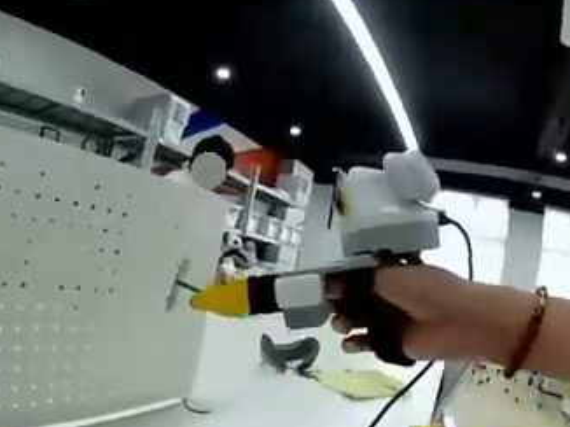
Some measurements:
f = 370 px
Would the spot at pixel (x=500, y=321) be farther from the viewpoint than the spot at pixel (x=158, y=147)?
No.
Which one is closer to the lens, the spot at pixel (x=210, y=123) or the spot at pixel (x=63, y=186), in this image? Tell me briefly.
the spot at pixel (x=63, y=186)
Can you tell me which is farther away, the spot at pixel (x=361, y=265) or the spot at pixel (x=506, y=170)? Answer in a sentence.
The spot at pixel (x=506, y=170) is deeper.
What distance is the spot at pixel (x=81, y=244) from the camera at? Use m. Roughly is fine. Answer in a sentence.
Its depth is about 0.40m.
